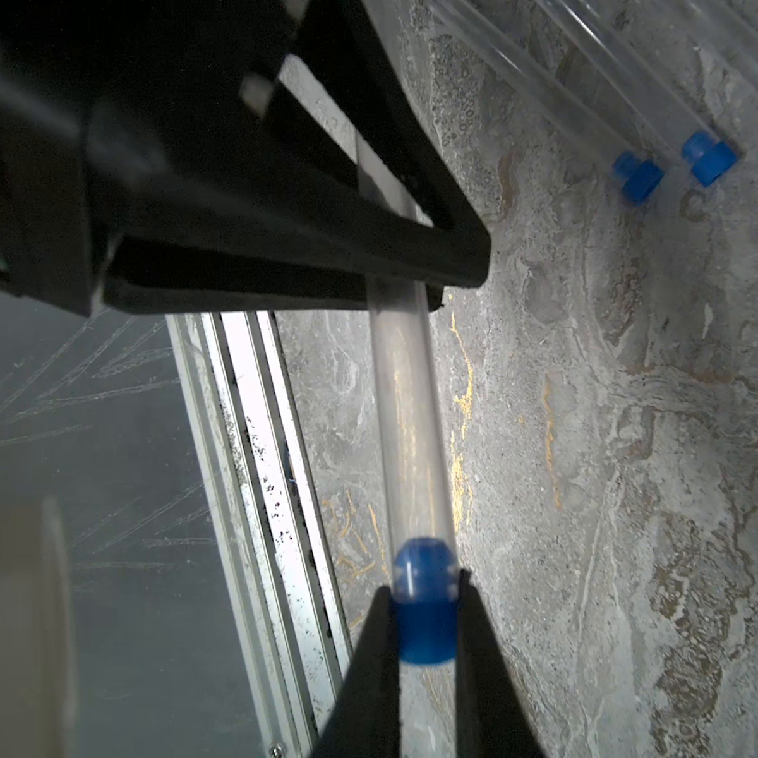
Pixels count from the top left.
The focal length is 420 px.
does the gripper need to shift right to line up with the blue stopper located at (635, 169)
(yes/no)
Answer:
yes
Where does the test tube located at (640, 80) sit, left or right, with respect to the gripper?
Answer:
Confirmed: right.
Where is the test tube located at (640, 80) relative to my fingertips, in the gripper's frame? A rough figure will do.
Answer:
The gripper should go 0.10 metres right, 0.11 metres up and 0.18 metres forward.
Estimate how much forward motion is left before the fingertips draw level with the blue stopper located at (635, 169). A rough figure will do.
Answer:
0.15 metres.
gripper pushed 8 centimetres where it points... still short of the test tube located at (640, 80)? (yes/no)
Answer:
yes
